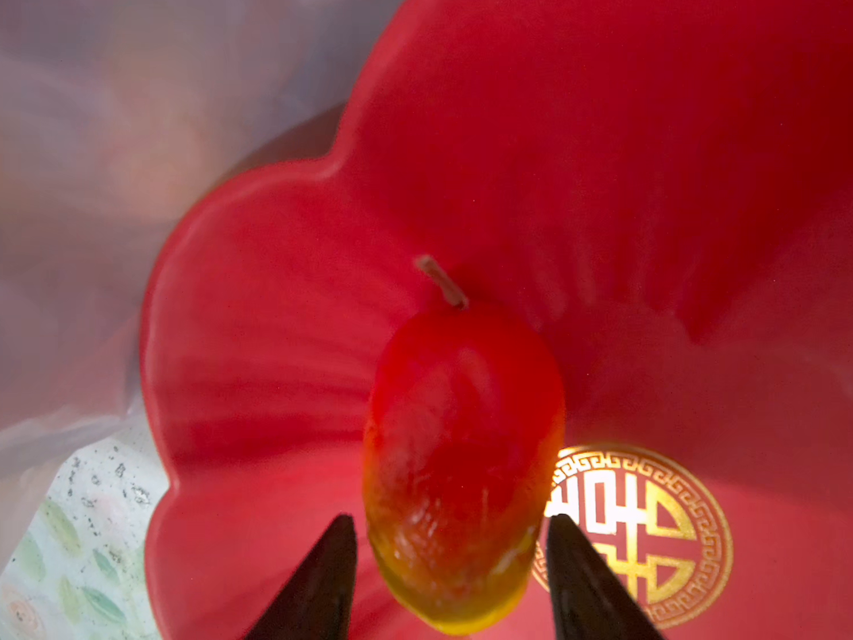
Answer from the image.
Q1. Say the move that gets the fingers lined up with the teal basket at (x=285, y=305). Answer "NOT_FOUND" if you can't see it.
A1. NOT_FOUND

